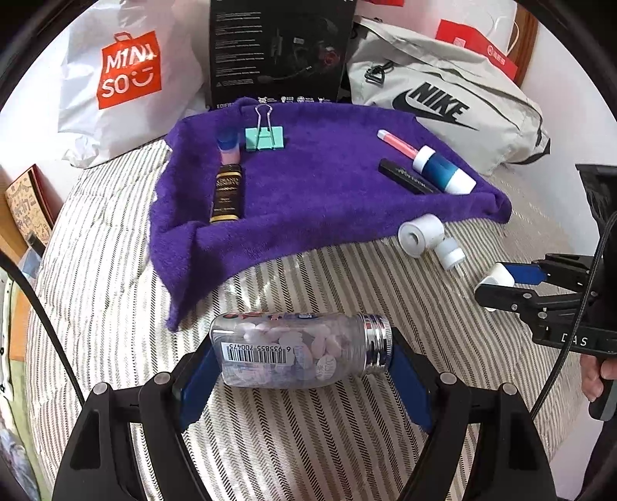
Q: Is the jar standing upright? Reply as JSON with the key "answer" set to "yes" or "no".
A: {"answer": "no"}
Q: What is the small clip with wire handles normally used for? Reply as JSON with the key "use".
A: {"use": "holding sheets of paper together"}
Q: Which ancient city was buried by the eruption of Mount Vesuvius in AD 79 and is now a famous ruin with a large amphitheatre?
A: Pompeii
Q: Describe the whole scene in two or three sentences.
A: A clear jar with a shiny metal lid lies on its side on a striped cloth, between the dark jaws of a gripper. Behind it, a purple towel holds a few small items, with bags and a black box at the back. Another gripper reaches in from the right, with part of a person's hand beside it.
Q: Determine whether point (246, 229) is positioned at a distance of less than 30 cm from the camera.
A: Yes
